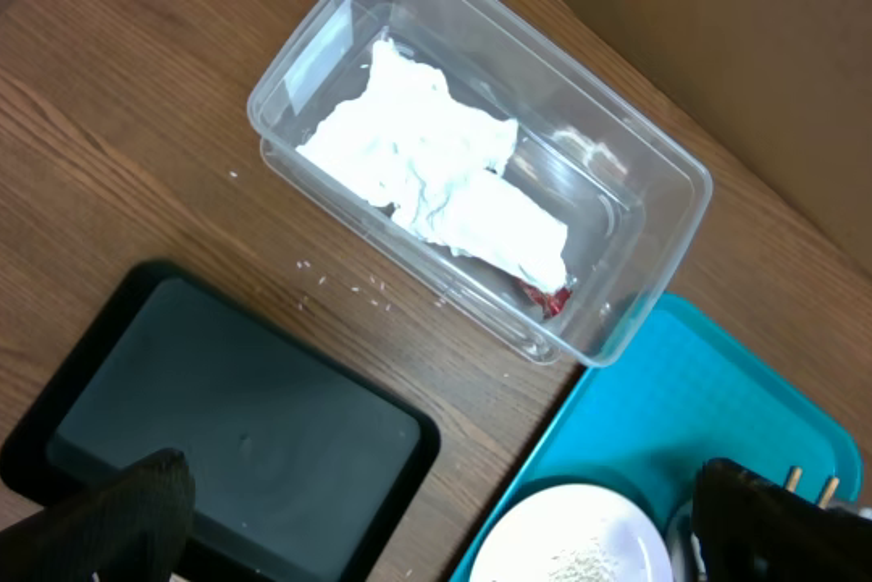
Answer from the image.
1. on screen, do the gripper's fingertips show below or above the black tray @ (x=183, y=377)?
In the image, the gripper's fingertips are below the black tray @ (x=183, y=377).
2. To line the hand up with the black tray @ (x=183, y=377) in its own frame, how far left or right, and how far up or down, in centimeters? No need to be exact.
It's 21 centimeters left and 17 centimeters down.
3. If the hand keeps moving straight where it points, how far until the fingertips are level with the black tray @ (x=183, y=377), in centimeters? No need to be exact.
27 centimeters more.
